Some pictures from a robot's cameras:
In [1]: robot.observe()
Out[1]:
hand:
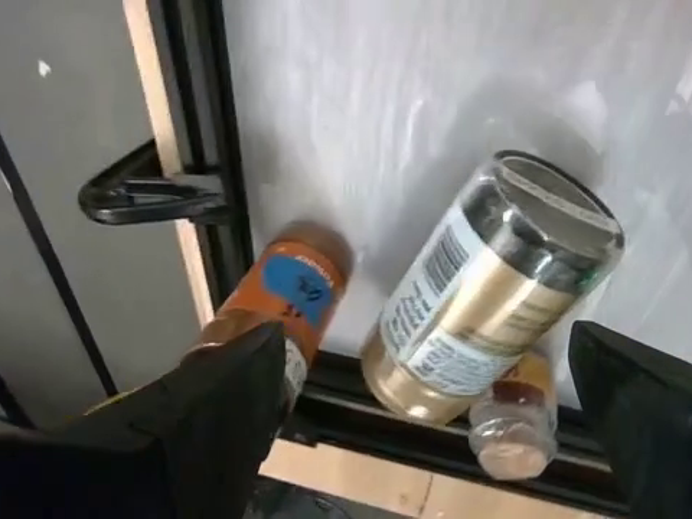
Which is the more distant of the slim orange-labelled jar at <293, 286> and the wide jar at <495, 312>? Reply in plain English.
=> Out of the slim orange-labelled jar at <293, 286> and the wide jar at <495, 312>, the one further from the camera is the slim orange-labelled jar.
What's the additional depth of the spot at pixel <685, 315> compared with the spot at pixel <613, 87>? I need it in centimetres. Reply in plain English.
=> Along the optical axis, the spot at pixel <685, 315> lies beyond the spot at pixel <613, 87> by 4.1 cm.
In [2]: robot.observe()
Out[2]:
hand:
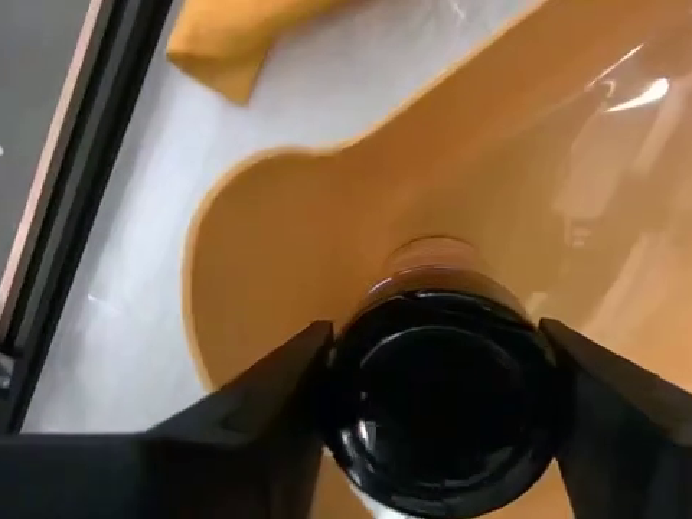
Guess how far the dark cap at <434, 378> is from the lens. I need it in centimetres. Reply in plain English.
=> The depth of the dark cap at <434, 378> is 8.2 cm.
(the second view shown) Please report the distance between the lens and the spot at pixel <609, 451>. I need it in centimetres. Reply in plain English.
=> The estimated depth of the spot at pixel <609, 451> from the camera is 6.8 cm.
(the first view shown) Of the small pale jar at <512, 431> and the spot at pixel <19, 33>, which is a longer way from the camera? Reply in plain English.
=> Between the spot at pixel <19, 33> and the small pale jar at <512, 431>, the one that lies farther from the camera is the spot at pixel <19, 33>.
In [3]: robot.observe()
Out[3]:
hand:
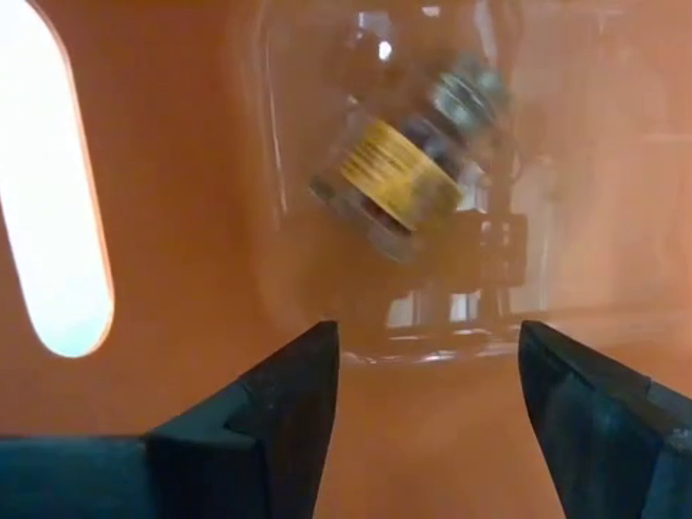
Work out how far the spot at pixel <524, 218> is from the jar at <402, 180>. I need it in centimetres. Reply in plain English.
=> The real-world distance between the spot at pixel <524, 218> and the jar at <402, 180> is approximately 5.0 cm.
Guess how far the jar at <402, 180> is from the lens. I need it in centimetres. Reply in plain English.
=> By my estimate, the jar at <402, 180> is 15.1 cm from the camera.
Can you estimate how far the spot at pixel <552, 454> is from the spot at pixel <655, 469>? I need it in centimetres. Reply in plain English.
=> The vector from the spot at pixel <655, 469> to the spot at pixel <552, 454> has a length of 3.0 cm.
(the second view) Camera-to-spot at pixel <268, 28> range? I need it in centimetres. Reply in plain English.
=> The camera is separated from the spot at pixel <268, 28> by 20.2 cm.
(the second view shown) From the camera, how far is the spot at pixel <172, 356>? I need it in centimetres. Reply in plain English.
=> Looking through the camera, the spot at pixel <172, 356> is about 26.8 cm away.
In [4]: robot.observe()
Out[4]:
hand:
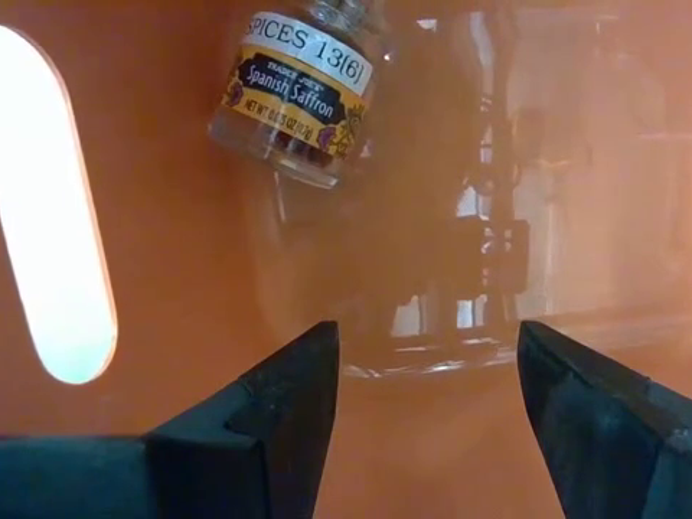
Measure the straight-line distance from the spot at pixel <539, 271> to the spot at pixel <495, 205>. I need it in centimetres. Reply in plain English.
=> As the crow flies, the spot at pixel <539, 271> to the spot at pixel <495, 205> is 3.1 cm.
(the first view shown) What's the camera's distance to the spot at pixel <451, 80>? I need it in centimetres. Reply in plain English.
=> Along the camera's viewing axis, the spot at pixel <451, 80> is 17.4 cm out.
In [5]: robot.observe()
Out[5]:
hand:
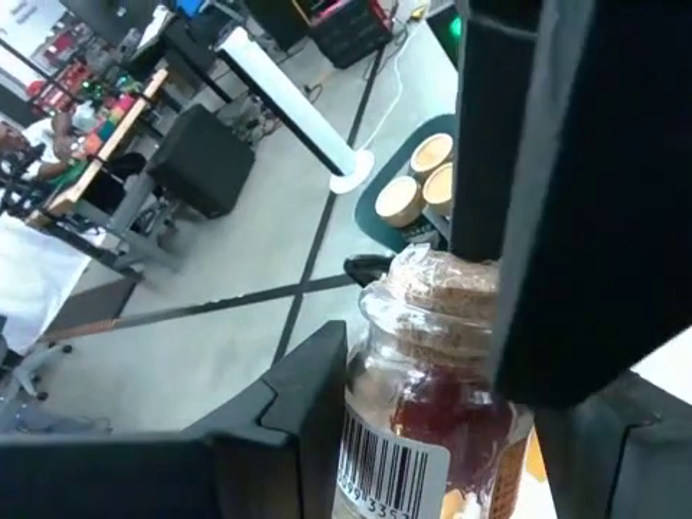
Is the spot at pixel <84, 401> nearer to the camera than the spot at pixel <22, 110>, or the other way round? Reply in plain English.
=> Measured from the camera, the closer of the spot at pixel <22, 110> and the spot at pixel <84, 401> is the spot at pixel <84, 401>.
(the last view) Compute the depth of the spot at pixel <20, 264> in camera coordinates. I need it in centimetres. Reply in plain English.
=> The spot at pixel <20, 264> is at a depth of 417.3 cm.
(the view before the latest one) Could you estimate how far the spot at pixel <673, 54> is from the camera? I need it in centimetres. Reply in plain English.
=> By my estimate, the spot at pixel <673, 54> is 15.3 cm from the camera.
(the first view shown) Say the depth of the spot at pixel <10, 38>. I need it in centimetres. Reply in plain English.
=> The spot at pixel <10, 38> sits 126.9 cm from the camera.
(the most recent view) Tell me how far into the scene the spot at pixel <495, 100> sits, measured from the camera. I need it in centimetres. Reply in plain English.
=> Seen from the camera, the spot at pixel <495, 100> lies at a depth of 9.9 cm.
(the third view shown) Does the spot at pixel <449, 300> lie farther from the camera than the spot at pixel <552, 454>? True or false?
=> true
